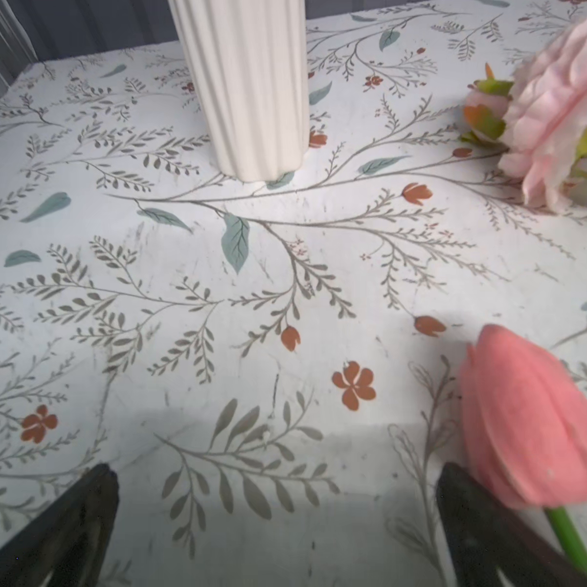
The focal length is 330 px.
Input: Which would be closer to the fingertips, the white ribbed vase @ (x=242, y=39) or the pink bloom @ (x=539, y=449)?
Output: The pink bloom
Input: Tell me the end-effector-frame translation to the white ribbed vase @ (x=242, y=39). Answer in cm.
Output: 1.3 cm to the left; 11.4 cm up; 10.5 cm forward
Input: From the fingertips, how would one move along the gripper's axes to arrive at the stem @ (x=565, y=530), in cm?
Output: 8.2 cm to the right; 0.9 cm down; 0.8 cm back
